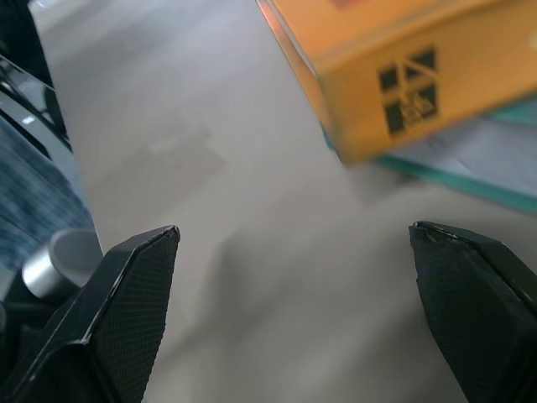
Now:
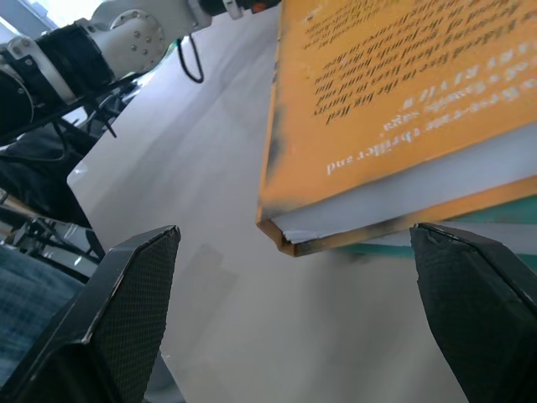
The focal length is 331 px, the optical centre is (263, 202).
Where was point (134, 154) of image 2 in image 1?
out of view
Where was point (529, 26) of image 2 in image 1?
out of view
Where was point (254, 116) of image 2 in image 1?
out of view
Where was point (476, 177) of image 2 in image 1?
out of view
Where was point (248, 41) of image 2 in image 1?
out of view
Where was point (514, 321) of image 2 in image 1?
on the gripper
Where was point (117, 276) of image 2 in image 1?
on the gripper
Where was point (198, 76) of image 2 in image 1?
out of view
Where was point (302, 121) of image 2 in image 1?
out of view
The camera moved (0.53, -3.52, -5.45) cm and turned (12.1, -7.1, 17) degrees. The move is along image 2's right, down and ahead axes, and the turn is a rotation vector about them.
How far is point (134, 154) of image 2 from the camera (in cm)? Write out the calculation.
In image 1: out of view, so can't triangulate
Depth: about 47.6 cm
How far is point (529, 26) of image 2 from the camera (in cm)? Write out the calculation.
In image 1: out of view, so can't triangulate
Depth: about 9.8 cm
